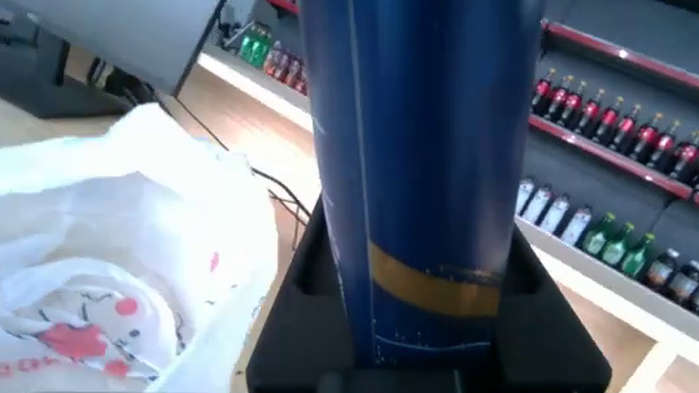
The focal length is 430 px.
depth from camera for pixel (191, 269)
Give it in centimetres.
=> It's about 35.1 cm away.
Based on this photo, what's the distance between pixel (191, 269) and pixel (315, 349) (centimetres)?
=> ~30.9 cm
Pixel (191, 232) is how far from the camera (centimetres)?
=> Looks like 35.3 cm.
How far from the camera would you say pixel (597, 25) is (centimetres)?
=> Somewhere near 192.4 cm.
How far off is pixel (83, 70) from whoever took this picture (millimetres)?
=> About 781 mm.
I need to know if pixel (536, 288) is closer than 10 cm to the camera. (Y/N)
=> Y
